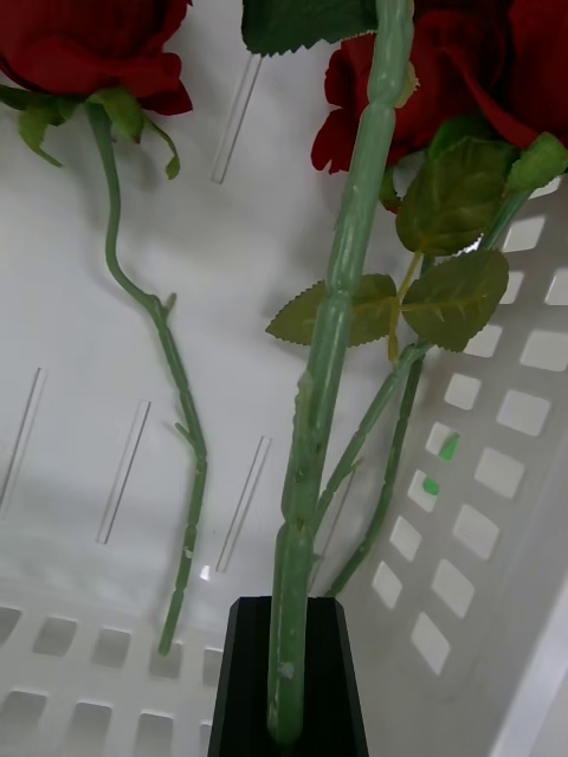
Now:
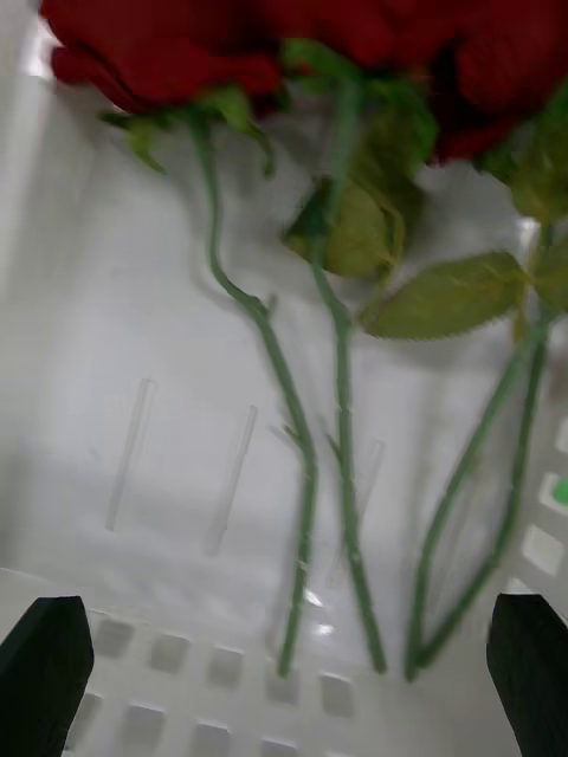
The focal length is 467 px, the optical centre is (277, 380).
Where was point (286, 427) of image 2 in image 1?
[179, 425]
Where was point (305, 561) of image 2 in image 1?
[191, 549]
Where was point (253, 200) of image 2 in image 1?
[155, 196]
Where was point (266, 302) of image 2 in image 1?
[166, 301]
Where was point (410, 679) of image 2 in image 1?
hidden
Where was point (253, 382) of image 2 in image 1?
[149, 379]
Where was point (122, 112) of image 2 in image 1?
[13, 87]
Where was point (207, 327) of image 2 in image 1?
[103, 321]
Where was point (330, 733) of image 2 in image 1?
[206, 703]
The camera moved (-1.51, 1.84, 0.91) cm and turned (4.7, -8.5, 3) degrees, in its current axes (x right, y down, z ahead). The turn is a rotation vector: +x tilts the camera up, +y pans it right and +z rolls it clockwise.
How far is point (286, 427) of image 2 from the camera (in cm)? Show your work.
In image 1: (179, 425)
Lens distortion: small
With the camera's turn undone = (179, 425) rotated by (-4.7, 8.5, -3) degrees = (252, 466)
Shift in y = 466 − 427 = 39 px
Pixels from centre = 466 − 380 = 86 px
Depth = (focal length × move down − pixels from centre × move ahead) / shift = (467 × 1.84 − 86 × 0.91) / 39 = (859.28 − 78.26) / 39 = 781.02 / 39 = 20.0 cm
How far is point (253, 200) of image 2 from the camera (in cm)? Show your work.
In image 1: (155, 196)
Lens distortion: small
With the camera's turn undone = (155, 196) rotated by (-4.7, 8.5, -3) degrees = (221, 248)
Shift in y = 248 − 200 = 48 px
Pixels from centre = 248 − 380 = -132 px
Depth = (focal length × move down − pixels from centre × move ahead) / shift = (467 × 1.84 − (-132) × 0.91) / 48 = (859.28 − (-120.12)) / 48 = 979.4 / 48 = 20.4 cm
